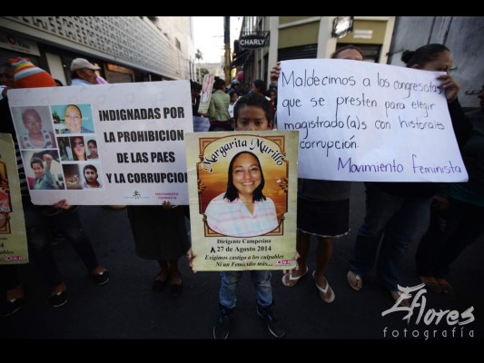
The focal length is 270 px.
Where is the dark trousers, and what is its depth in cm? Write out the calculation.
Location: (44, 239)
Endpoints: (24, 197), (88, 269)
Apparent size = sqrt((88 - 24)**2 + (269 - 197)**2) = 96 px
Real size ~ 58.0 cm
Distance from the camera = focal length * real size / apparent size = 270 * 58.0 / 96 = 163.1 cm
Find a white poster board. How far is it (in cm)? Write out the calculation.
Location: (368, 122)
Endpoints: (279, 93), (459, 152)
Apparent size = sqrt((459 - 279)**2 + (152 - 93)**2) = 189 px
Real size ~ 80.9 cm
Distance from the camera = focal length * real size / apparent size = 270 * 80.9 / 189 = 115.6 cm
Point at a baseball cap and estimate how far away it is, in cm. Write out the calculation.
Location: (83, 64)
Endpoints: (71, 63), (100, 67)
Apparent size = sqrt((100 - 71)**2 + (67 - 63)**2) = 29 px
Real size ~ 26.2 cm
Distance from the camera = focal length * real size / apparent size = 270 * 26.2 / 29 = 243.9 cm
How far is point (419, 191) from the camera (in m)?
1.402
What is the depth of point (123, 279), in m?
1.881
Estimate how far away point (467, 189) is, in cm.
153.3
